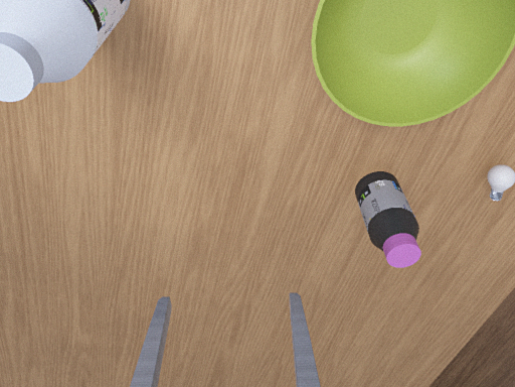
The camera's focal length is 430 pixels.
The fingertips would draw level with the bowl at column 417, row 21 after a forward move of 270 millimetres.
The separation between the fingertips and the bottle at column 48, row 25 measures 176 millimetres.
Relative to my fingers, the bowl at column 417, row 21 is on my right.
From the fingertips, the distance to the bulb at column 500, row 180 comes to 388 millimetres.
